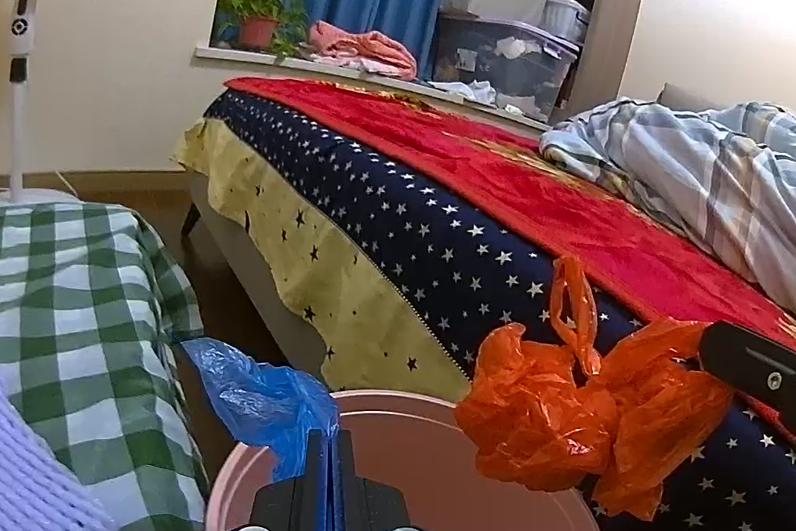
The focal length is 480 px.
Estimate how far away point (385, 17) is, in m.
2.081
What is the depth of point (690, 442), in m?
0.136
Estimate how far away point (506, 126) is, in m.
2.010
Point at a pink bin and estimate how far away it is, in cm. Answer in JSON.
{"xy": [410, 443], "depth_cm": 35.9}
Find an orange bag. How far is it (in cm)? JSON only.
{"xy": [541, 433], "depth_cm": 15.8}
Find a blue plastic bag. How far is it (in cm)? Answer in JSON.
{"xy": [267, 405], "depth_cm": 15.0}
